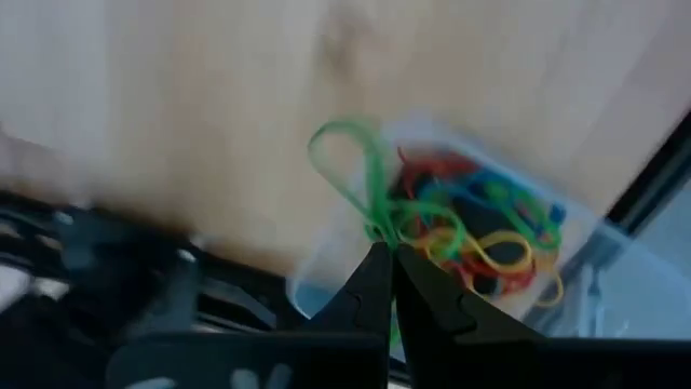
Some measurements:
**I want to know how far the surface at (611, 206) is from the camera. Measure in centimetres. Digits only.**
25.0

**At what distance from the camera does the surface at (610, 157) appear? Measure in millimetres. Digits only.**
234

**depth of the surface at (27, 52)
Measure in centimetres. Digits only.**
24.7

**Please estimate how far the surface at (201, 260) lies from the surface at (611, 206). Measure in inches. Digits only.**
12.7

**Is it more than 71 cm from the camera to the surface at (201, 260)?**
No.

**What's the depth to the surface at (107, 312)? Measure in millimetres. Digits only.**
257

